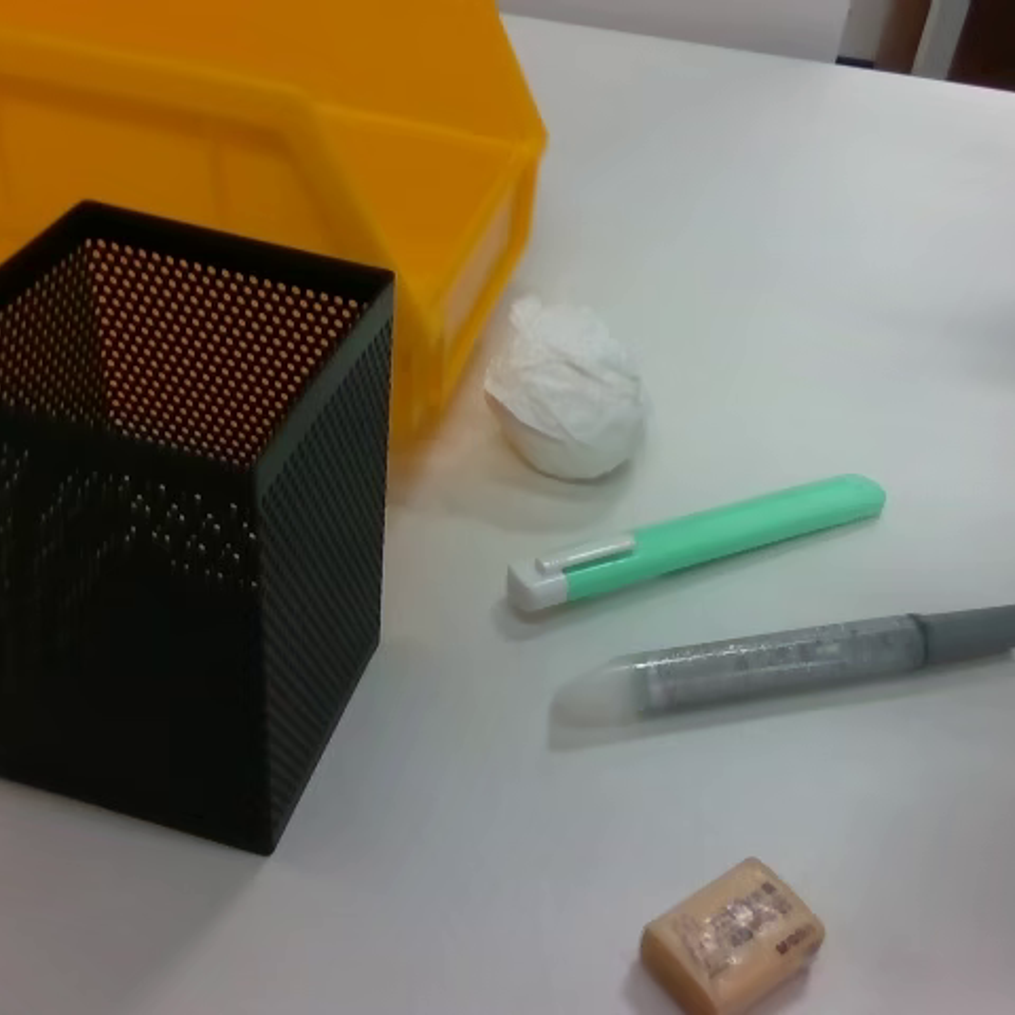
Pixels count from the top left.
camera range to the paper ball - 37.1 centimetres.
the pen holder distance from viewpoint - 23.2 centimetres.
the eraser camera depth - 26.3 centimetres.
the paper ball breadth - 4.9 centimetres.
